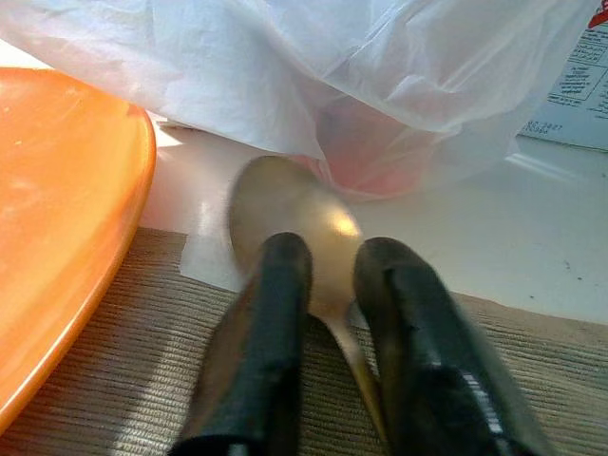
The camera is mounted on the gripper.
Operator: how far away is the spot at pixel <12, 287> from the camera in this shot
Robot: The distance between the lens and the spot at pixel <12, 287> is 9.6 centimetres.
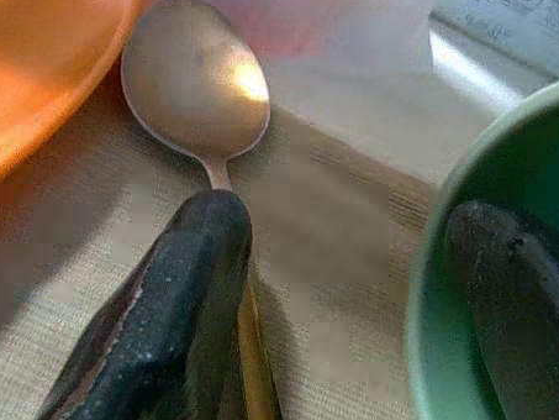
Operator: how far away is the spot at pixel <495, 269> from the camera in this shot
Robot: The distance between the lens and the spot at pixel <495, 269> is 8.3 centimetres.
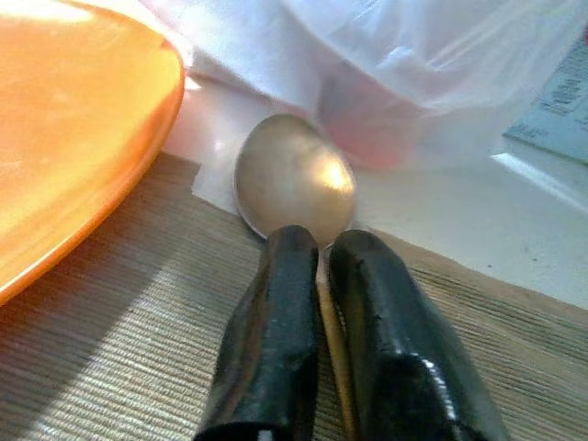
Operator: how far away is the spot at pixel <507, 107> from the camera in this shot
Robot: The distance between the lens and the spot at pixel <507, 107> is 12.0 centimetres.
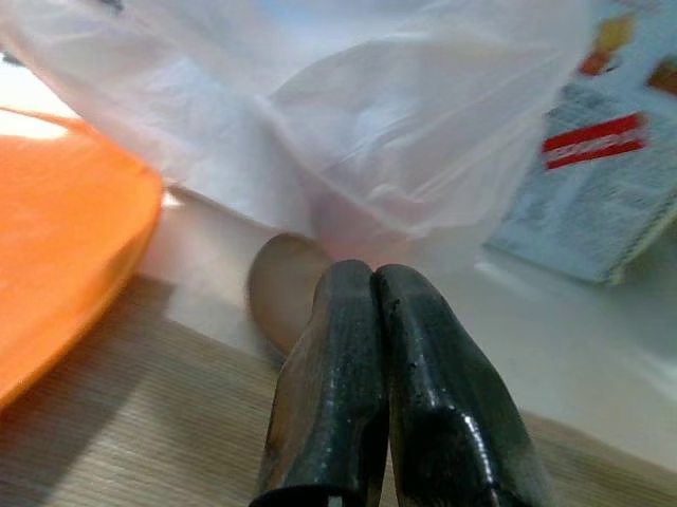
Operator: how far away is the spot at pixel <285, 223> from the camera in this shot
Robot: The distance between the lens and the spot at pixel <285, 223> is 14.8 centimetres.
